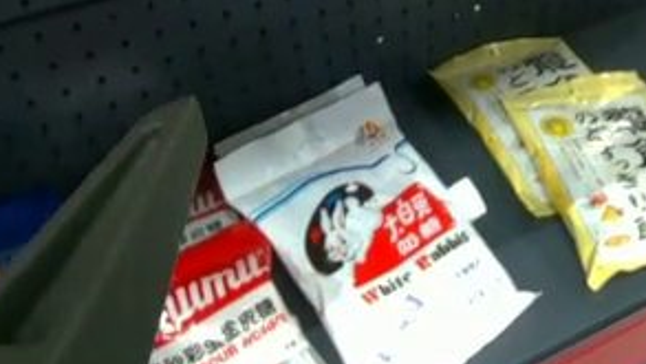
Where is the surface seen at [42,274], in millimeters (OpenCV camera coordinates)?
(-34, 11, 95)

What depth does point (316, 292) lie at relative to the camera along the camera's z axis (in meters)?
0.487

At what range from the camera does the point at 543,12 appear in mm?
660

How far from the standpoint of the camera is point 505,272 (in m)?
0.512

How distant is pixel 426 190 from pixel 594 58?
0.260 metres

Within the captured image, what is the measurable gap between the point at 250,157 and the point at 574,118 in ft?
0.862

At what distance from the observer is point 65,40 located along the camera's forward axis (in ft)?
1.713

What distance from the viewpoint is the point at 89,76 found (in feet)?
1.788

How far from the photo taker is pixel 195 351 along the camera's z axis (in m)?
0.463

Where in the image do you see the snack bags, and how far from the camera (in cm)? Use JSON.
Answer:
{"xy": [369, 268], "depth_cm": 48.4}

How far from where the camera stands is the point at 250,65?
587 millimetres

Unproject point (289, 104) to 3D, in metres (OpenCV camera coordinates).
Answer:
(-0.025, -0.065, 0.624)

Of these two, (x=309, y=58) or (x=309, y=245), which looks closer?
(x=309, y=245)

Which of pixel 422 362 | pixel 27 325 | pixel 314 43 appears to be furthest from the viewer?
pixel 314 43

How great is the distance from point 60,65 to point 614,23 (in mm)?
500

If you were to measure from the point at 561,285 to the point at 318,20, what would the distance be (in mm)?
278

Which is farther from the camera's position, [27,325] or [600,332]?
[600,332]

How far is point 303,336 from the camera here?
464 mm
